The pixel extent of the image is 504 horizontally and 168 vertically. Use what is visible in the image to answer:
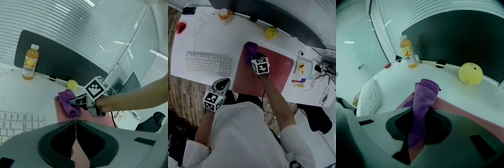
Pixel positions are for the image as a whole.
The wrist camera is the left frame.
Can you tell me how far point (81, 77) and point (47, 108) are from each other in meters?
0.390

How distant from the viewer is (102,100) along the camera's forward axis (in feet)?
0.789

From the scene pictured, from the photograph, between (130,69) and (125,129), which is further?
(130,69)

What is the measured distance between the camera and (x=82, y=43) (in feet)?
1.482

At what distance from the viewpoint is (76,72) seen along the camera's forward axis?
52.6 centimetres

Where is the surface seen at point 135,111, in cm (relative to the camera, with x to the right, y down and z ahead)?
(126.8, 62.6, 131.7)

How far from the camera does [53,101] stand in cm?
30.2

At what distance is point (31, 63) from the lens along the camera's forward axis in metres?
0.261

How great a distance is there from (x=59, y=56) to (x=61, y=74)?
0.136 meters

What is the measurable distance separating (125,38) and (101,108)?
747mm

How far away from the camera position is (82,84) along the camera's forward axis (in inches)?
24.74

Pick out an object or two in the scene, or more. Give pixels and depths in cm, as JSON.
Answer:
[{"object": "cloth", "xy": [67, 102], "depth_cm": 31.6}]

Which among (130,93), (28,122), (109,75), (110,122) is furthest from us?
(109,75)

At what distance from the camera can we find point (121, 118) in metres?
0.574

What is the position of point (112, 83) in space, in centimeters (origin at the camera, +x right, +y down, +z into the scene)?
(39.5, -1.2, 88.9)

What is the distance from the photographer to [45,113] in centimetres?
22.2

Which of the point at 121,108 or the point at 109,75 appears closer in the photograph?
the point at 121,108

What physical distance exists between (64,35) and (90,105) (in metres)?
0.442
